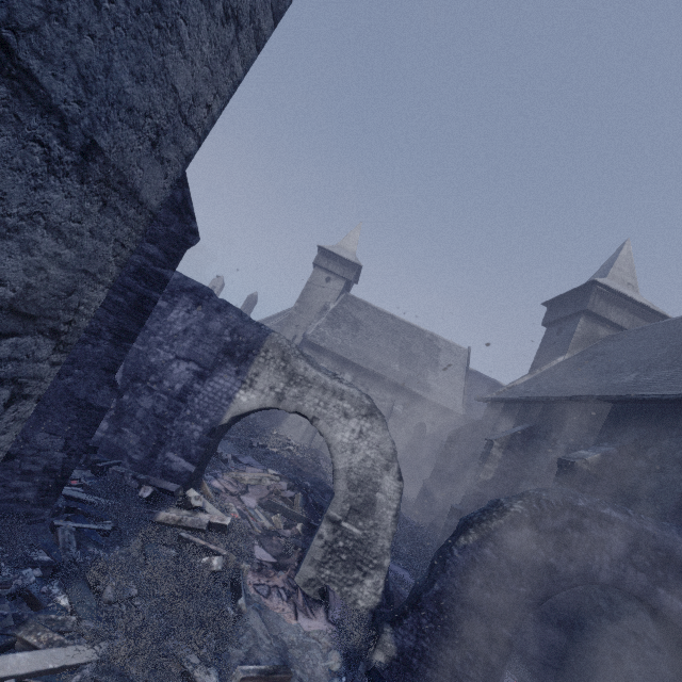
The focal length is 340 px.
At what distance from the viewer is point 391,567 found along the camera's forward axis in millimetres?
9586

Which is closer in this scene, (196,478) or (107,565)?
(107,565)

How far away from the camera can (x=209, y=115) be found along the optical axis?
251 cm

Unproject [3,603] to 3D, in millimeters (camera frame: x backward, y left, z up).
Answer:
(-3551, 3512, -2735)

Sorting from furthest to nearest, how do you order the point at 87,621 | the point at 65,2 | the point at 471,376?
1. the point at 471,376
2. the point at 87,621
3. the point at 65,2

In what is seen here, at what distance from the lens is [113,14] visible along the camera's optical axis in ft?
5.31

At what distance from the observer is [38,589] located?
3941 millimetres

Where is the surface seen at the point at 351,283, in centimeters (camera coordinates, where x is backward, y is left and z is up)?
(-3103, -92, 519)

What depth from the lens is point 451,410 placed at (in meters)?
25.8

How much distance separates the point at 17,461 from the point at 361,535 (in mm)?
5699

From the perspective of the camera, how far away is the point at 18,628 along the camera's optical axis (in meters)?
3.38

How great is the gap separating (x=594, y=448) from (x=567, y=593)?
3601 mm

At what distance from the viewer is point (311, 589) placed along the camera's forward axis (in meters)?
6.56

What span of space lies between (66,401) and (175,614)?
3289 millimetres

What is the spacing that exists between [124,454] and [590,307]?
21156mm

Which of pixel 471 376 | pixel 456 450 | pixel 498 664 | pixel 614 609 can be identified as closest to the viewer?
pixel 498 664

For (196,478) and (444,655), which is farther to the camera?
(196,478)

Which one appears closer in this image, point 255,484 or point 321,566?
point 321,566

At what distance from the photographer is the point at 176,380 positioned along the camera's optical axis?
302 inches

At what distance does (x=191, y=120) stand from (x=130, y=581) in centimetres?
516

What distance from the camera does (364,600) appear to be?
6.47 metres

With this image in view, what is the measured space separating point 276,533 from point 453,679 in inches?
179

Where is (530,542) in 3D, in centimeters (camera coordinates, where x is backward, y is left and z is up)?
(-560, -311, -332)
